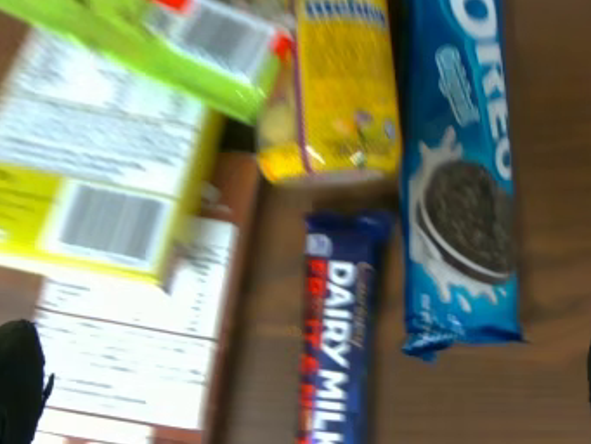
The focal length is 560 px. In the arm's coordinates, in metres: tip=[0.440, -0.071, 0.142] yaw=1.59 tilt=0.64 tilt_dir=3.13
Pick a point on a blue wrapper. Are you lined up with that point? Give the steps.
Blue wrapper: at (456, 174)
Spot straight below the gripper: (300, 312)
Offset right in the picture ≈ 0.059 m
Offset up in the picture ≈ 0.053 m
Picture right, in the arm's axes = (cos(yaw), sin(yaw)) = (cos(1.59), sin(1.59)) = (-0.019, 1.000)
Picture up, in the arm's axes = (-sin(yaw), cos(yaw)) = (-1.000, -0.019)
Move = offset right * picture right + offset up * picture up = 0.059 * (-0.019, 1.000) + 0.053 * (-1.000, -0.019) = (-0.054, 0.058) m
Goal = tip + move = (0.440, -0.071) + (-0.054, 0.058) = (0.386, -0.013) m
Distance to move = sqrt((-0.054)^2 + 0.058^2) = 0.079 m
Lined up (within 0.02 m)? 0.079 >= 0.02, so no
